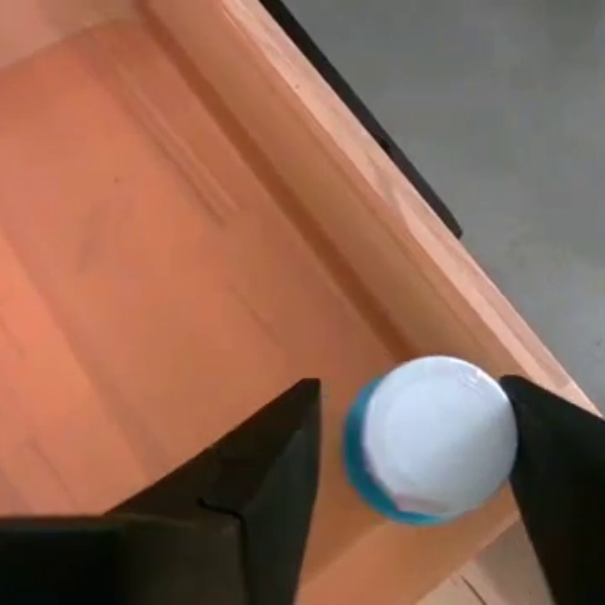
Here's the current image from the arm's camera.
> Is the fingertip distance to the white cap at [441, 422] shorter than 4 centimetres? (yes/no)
Yes
